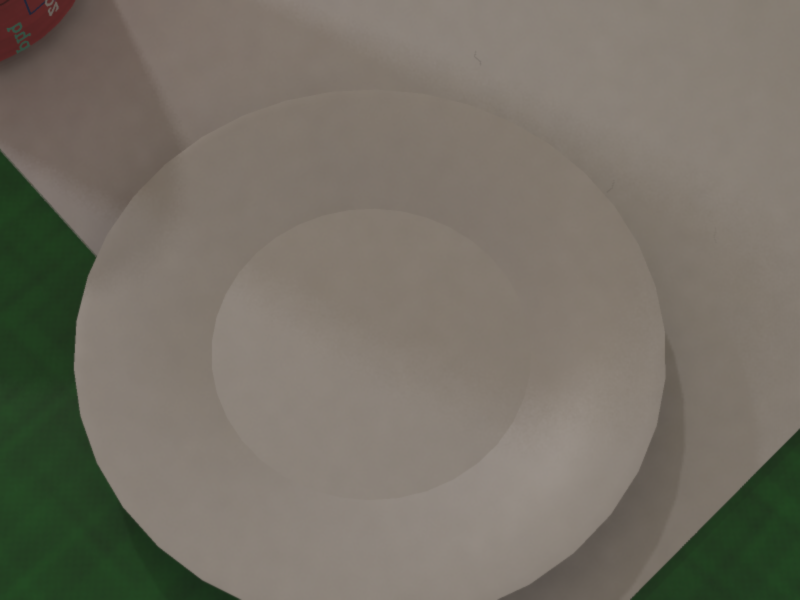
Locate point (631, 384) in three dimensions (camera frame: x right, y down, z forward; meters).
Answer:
(0.062, 0.023, 0.302)

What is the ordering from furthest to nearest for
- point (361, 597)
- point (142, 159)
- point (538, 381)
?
1. point (142, 159)
2. point (538, 381)
3. point (361, 597)

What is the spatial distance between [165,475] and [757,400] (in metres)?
0.163

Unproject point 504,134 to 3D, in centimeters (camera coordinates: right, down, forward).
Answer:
(3.1, -4.9, 33.6)

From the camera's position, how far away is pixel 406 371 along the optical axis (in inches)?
12.33

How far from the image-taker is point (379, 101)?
0.341 metres

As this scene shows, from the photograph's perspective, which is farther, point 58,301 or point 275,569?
point 58,301

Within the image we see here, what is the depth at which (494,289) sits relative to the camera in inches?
12.81

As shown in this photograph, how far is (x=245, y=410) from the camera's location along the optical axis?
30.7 cm

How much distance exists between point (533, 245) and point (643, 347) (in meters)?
0.045

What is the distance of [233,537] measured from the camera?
28.2cm

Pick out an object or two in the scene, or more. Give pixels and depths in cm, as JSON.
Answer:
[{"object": "plate", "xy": [369, 353], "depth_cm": 31.5}]

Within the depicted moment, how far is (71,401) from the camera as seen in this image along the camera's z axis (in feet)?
1.031

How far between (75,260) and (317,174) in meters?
0.076

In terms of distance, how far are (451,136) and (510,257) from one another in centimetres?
4.1

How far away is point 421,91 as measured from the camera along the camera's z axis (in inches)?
14.26

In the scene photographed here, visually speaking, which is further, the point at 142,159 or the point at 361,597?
the point at 142,159

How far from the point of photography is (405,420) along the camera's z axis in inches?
12.07
